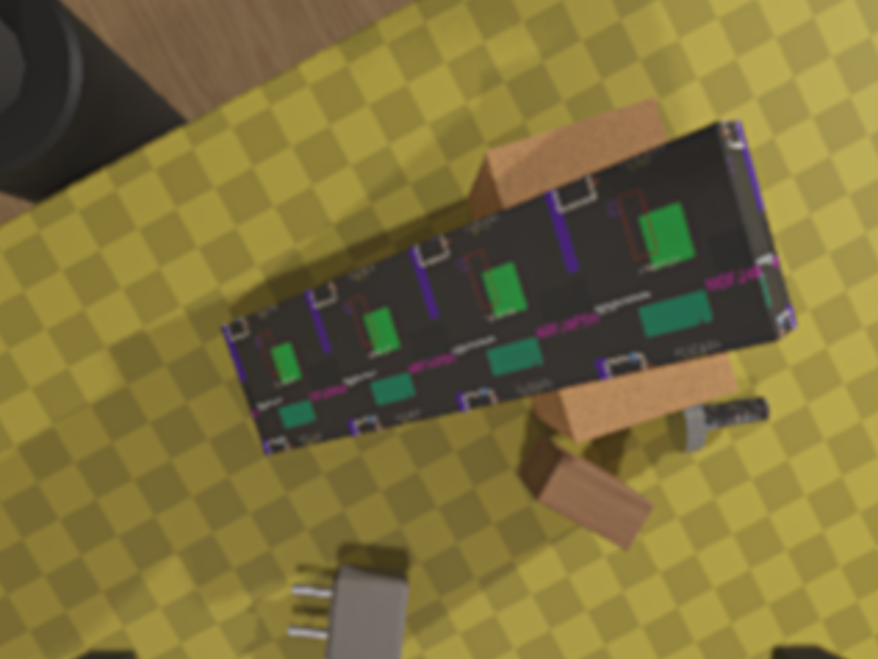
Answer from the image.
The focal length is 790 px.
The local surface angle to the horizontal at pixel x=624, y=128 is 0°.
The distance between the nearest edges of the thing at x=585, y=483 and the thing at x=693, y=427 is 2.7 cm.
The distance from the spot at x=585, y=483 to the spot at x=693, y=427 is 6.1 cm.
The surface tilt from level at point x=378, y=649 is 0°.
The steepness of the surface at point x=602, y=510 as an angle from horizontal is 0°.
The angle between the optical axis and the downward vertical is 2°.
